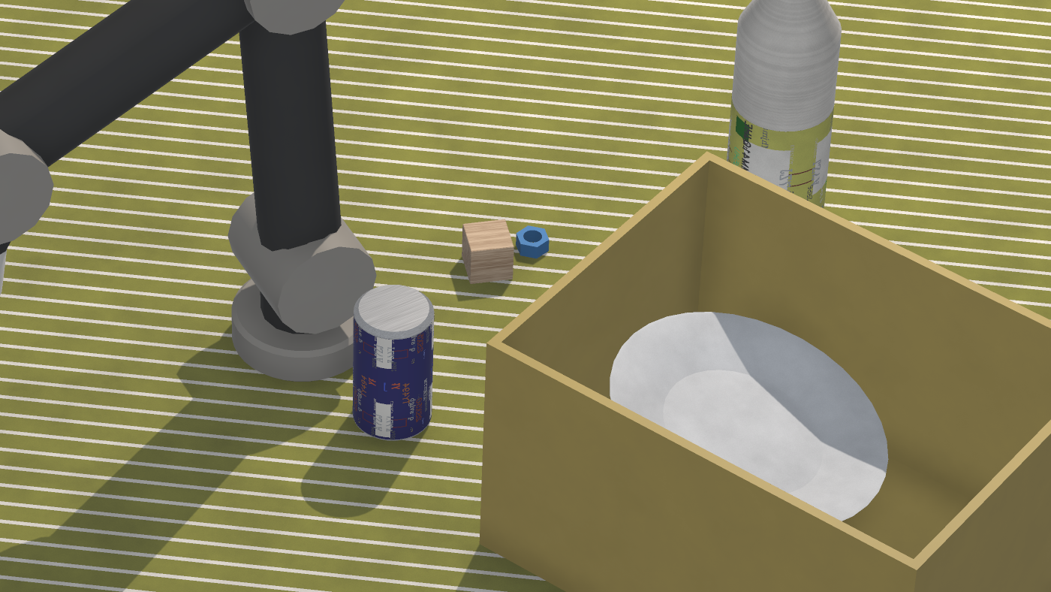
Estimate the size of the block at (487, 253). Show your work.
Real size ≈ 5.1 cm
Edges: (484, 222), (491, 281)
Apparent size = sqrt((491 - 484)^2 + (281 - 222)^2) = 59 px
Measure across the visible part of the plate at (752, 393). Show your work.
Real size ≈ 22.8 cm
Edges: (635, 332), (887, 464)
Apparent size = sqrt((887 - 635)^2 + (464 - 332)^2) = 284 px
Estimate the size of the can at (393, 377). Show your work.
Real size ≈ 13.3 cm
Edges: (393, 285), (393, 440)
Apparent size = 440 - 285 = 155 px
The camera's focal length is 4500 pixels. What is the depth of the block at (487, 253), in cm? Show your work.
Depth = focal length * real size / apparent size = 4500 * 5.1 / 59 = 389.0 cm
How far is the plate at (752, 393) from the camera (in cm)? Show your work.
Depth = focal length * real size / apparent size = 4500 * 22.8 / 284 = 361.3 cm
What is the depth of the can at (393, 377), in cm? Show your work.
Depth = focal length * real size / apparent size = 4500 * 13.3 / 155 = 386.1 cm
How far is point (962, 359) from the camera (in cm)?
362.4
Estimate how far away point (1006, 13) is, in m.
4.202
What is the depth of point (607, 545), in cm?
355.1
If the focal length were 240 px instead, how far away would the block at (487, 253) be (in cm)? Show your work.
Depth = focal length * real size / apparent size = 240 * 5.1 / 59 = 20.7 cm
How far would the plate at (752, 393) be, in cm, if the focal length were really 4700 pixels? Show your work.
Depth = focal length * real size / apparent size = 4700 * 22.8 / 284 = 377.3 cm
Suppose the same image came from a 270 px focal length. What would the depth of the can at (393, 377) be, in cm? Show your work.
Depth = focal length * real size / apparent size = 270 * 13.3 / 155 = 23.2 cm
